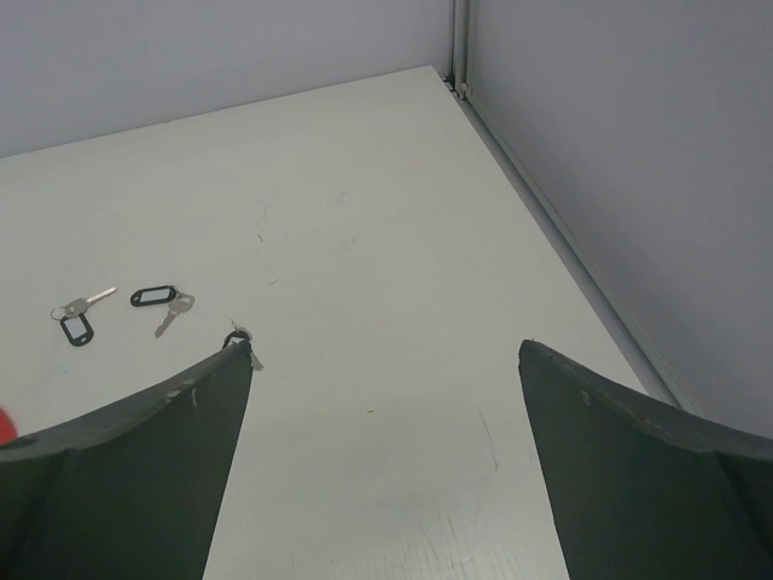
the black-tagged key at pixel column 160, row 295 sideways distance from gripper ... 231 mm left
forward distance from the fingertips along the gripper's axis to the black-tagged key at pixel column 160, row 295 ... 222 mm
